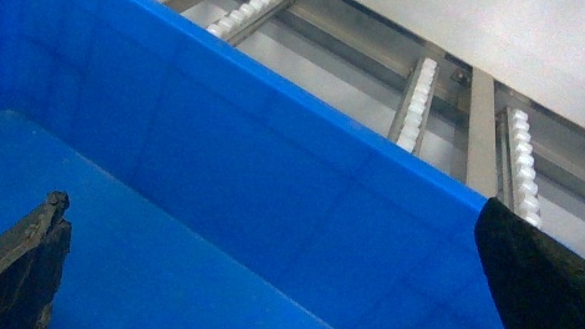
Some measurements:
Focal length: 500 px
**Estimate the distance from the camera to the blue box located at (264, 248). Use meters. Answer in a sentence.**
From where the picture was taken, the blue box located at (264, 248) is about 0.363 m away.

